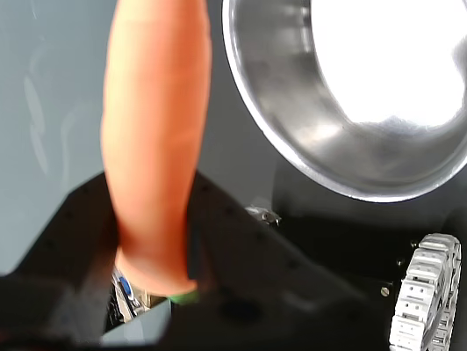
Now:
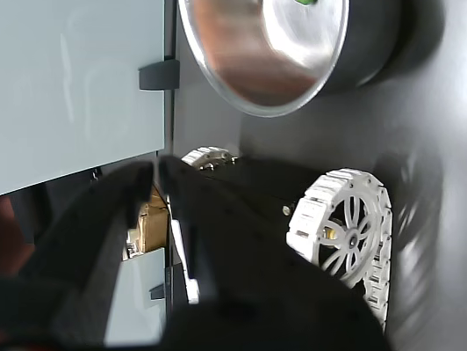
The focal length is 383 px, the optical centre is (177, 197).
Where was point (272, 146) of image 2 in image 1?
[320, 202]
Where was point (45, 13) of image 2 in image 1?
[23, 59]
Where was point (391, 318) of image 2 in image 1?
out of view
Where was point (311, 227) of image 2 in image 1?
[422, 310]
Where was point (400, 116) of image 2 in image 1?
out of view
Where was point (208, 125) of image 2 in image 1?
[228, 177]
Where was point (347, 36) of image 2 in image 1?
out of view
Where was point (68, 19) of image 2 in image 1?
[52, 65]
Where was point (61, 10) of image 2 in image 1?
[42, 54]
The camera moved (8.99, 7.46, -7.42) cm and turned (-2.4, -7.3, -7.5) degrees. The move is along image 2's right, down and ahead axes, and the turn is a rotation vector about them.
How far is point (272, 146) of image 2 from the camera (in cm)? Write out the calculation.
Same point in image 1: (320, 202)
Lens distortion: too large to triangulate
Depth by eye ≈ 44.5 cm
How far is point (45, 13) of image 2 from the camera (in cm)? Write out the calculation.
Same point in image 1: (23, 59)
Lens distortion: too large to triangulate
Depth by eye ≈ 48.2 cm
